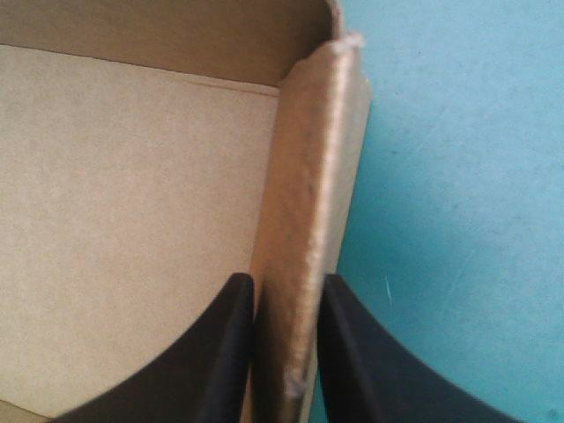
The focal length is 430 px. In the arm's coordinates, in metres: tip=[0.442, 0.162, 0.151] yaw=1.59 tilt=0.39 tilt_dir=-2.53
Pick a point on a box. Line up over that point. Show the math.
Box: pixel (181, 137)
Going straight down, the gripper lands at: (317, 261)
Offset right in the image ≈ -0.061 m
Offset up in the image ≈ 0.052 m
Image right, in the arm's axes = (cos(yaw), sin(yaw)) = (cos(1.59), sin(1.59)) = (-0.019, 1.000)
Image up, in the arm's axes = (-sin(yaw), cos(yaw)) = (-1.000, -0.019)
Move = offset right * image right + offset up * image up = -0.061 * (-0.019, 1.000) + 0.052 * (-1.000, -0.019) = (-0.051, -0.062) m
Target = tip + move = (0.442, 0.162) + (-0.051, -0.062) = (0.391, 0.100) m
Distance to move = sqrt((-0.051)^2 + (-0.062)^2) = 0.080 m
Lined up before the move (within 0.02 m)? 0.080 >= 0.02, so no
